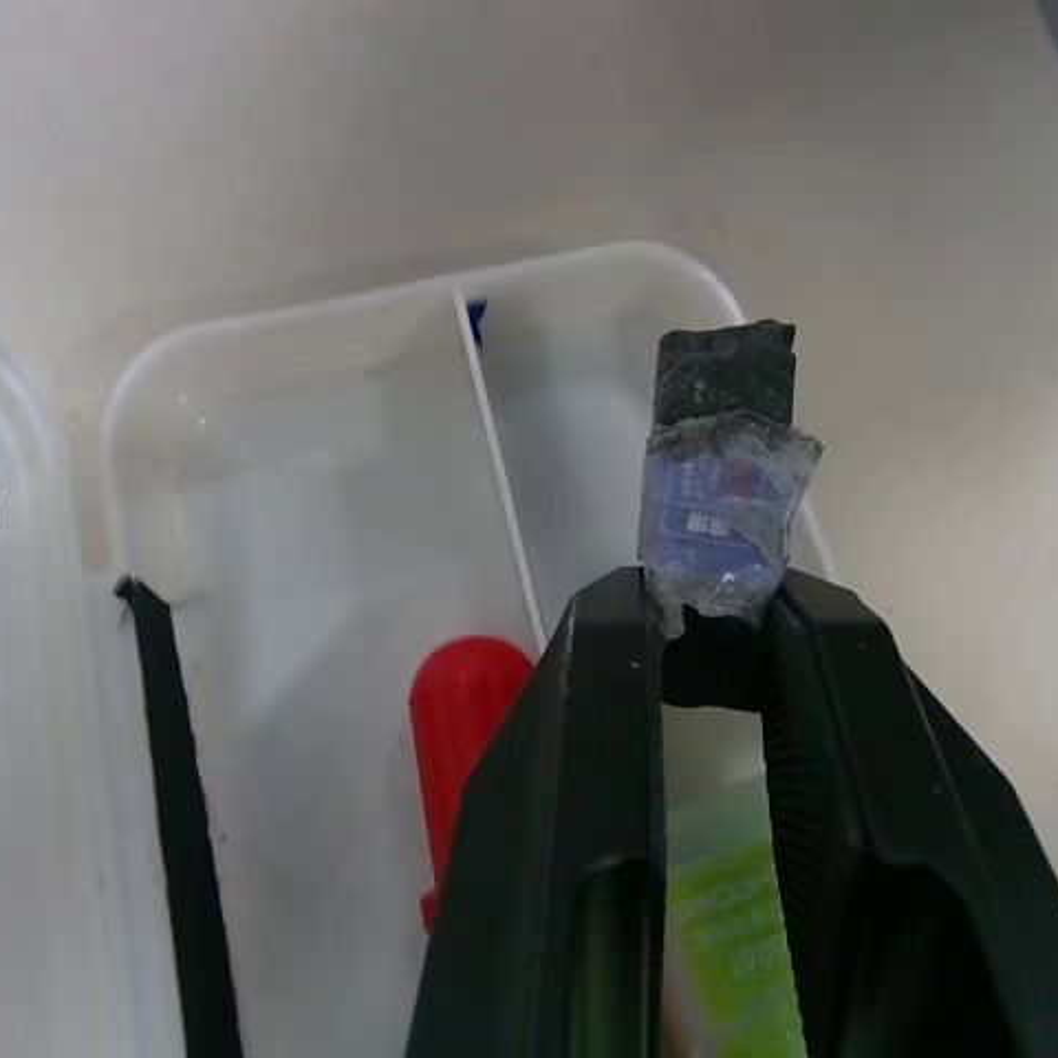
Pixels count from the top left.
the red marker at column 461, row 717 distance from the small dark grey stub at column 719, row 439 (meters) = 0.05
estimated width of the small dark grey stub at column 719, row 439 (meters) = 0.02
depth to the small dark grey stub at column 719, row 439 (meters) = 0.09
